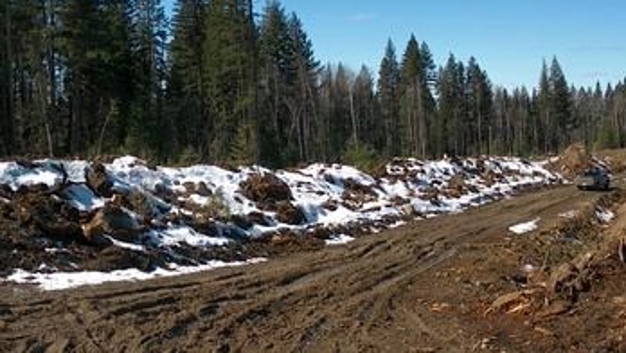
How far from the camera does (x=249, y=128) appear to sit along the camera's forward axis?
40974mm

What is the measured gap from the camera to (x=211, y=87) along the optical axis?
194 feet

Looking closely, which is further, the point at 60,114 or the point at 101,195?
the point at 60,114

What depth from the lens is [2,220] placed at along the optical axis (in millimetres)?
14887

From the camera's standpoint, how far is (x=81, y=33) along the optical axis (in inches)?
1612

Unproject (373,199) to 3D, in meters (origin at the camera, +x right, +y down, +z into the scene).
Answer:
(1.91, 0.72, 26.64)

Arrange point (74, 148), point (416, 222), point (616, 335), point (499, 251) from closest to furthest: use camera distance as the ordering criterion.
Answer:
1. point (616, 335)
2. point (499, 251)
3. point (416, 222)
4. point (74, 148)

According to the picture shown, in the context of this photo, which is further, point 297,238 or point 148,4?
point 148,4

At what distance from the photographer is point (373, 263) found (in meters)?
14.9

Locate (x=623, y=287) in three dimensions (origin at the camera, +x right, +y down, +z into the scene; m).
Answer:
(3.23, 1.16, 8.93)

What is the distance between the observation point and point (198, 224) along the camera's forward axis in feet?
59.3

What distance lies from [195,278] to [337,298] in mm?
3112

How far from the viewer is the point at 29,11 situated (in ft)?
134

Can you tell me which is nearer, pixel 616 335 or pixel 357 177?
pixel 616 335

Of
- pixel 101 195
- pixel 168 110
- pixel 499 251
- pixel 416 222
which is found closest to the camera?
pixel 499 251

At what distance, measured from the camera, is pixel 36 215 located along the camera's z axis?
15385 mm

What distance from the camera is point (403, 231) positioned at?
20749 millimetres

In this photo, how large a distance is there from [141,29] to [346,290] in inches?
2280

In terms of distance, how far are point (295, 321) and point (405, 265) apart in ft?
16.2

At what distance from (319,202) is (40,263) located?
11.3 metres

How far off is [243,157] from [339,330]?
26.4 metres

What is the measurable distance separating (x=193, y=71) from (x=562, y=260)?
2117 inches

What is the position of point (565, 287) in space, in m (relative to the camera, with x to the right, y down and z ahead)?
(2.75, 1.21, 9.27)
